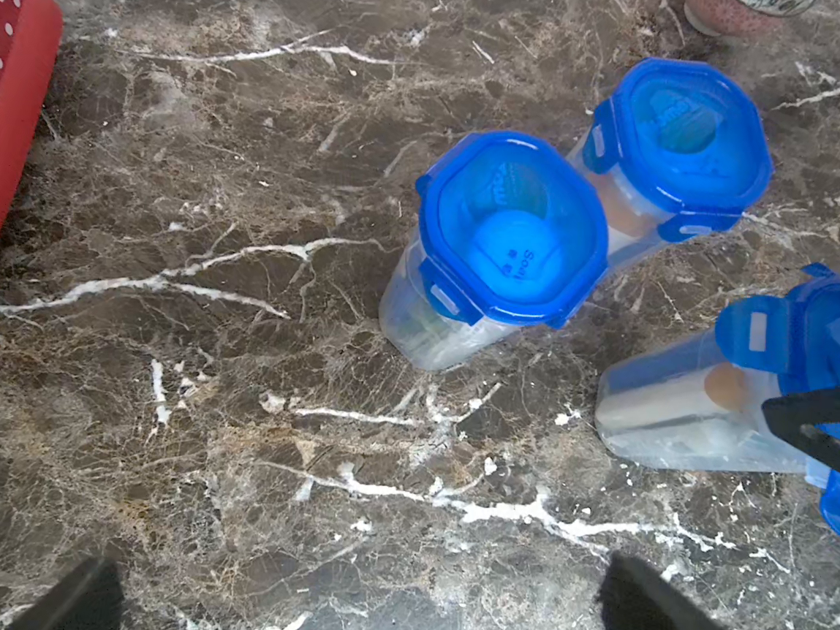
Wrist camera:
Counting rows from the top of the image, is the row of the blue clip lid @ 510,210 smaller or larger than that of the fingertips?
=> smaller
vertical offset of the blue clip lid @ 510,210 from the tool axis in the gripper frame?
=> up by 2.7 cm
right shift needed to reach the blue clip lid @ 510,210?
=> yes
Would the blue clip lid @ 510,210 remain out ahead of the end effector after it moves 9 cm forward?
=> yes
